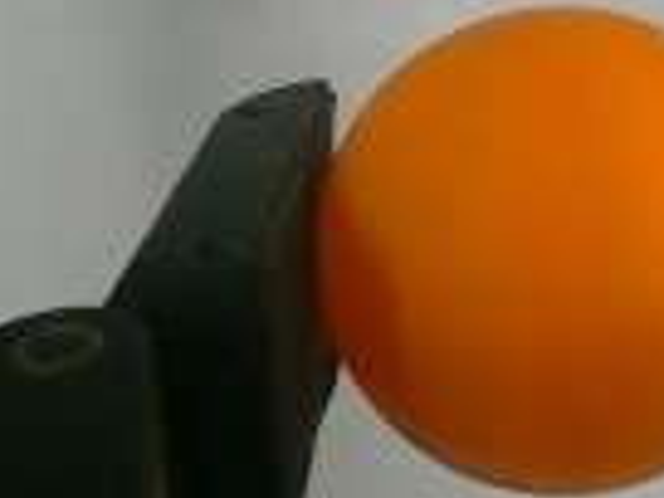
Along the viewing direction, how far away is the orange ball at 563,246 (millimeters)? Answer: Estimated at 82 mm.
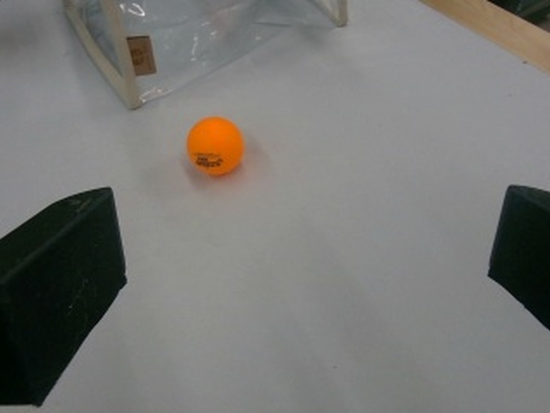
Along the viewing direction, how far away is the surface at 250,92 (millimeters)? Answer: Estimated at 331 mm.
